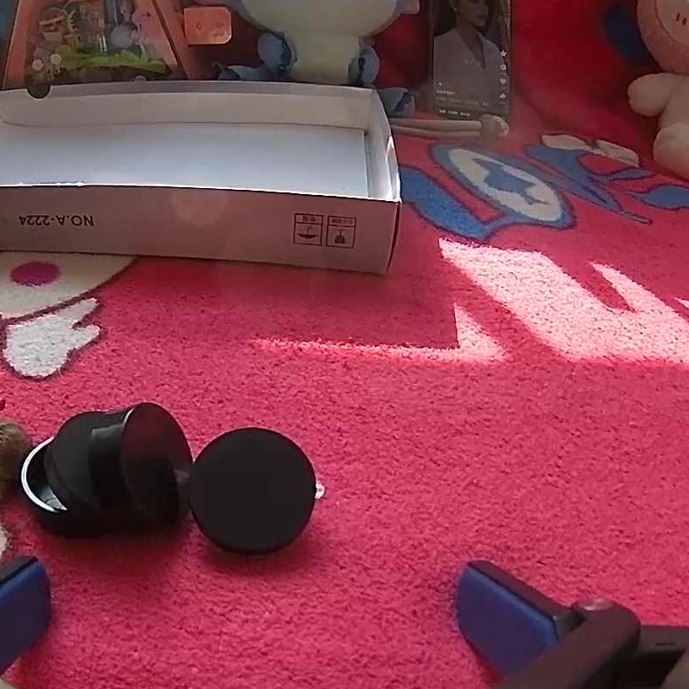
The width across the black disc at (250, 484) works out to 32 millimeters.
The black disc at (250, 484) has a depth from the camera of 163 millimeters.
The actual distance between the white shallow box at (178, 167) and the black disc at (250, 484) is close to 269 millimeters.
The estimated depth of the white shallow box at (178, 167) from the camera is 371 millimeters.
